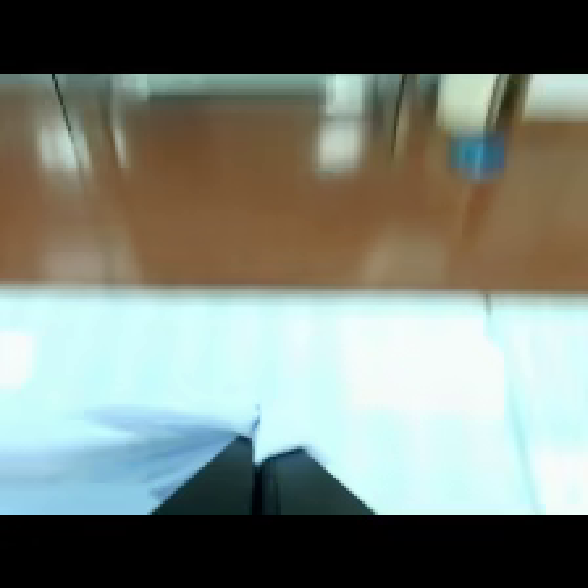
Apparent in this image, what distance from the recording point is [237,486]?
0.484ft

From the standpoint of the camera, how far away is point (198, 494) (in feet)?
0.46

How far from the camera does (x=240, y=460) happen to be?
0.541 ft
